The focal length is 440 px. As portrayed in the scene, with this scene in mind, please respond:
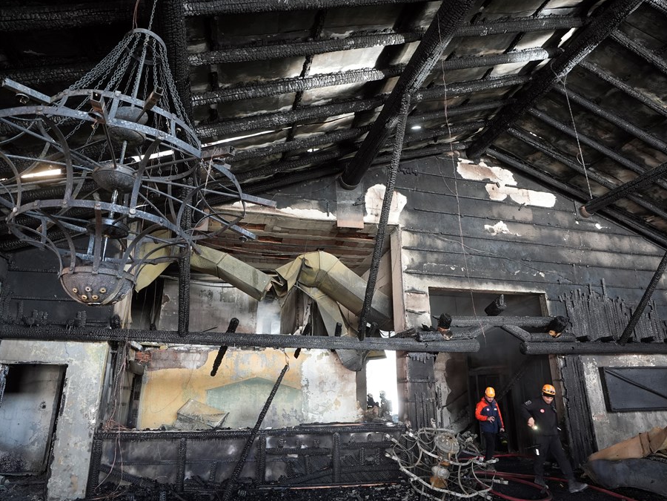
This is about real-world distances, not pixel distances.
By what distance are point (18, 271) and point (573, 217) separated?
31.9 feet

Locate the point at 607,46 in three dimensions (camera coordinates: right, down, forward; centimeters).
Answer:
(386, -286, 617)

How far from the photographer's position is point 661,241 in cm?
908

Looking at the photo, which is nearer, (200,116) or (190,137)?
(190,137)

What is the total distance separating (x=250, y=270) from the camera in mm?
6694

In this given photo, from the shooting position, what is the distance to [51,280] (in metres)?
6.04

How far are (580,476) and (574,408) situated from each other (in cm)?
108

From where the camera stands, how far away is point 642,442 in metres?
6.07

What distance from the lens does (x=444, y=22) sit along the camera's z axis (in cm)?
446

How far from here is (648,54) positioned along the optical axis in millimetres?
5903

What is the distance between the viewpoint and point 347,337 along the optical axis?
6672 mm

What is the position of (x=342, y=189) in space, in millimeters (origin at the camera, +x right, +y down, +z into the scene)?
(157, -1077, 7808)

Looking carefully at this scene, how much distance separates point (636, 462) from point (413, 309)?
3736mm

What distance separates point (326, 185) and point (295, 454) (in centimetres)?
439

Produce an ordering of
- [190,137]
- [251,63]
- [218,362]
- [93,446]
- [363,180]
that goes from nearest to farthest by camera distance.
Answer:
[190,137] → [251,63] → [93,446] → [218,362] → [363,180]

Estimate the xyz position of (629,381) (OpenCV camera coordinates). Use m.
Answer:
(5.26, 2.32, 7.66)

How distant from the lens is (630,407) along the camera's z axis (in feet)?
24.6

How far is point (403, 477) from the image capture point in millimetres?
6280

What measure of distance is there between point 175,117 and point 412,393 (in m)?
5.75

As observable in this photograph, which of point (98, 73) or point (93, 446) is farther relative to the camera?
point (93, 446)

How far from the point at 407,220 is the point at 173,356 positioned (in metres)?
5.52

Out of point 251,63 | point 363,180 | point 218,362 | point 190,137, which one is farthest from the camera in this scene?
point 363,180

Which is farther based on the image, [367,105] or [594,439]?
[594,439]
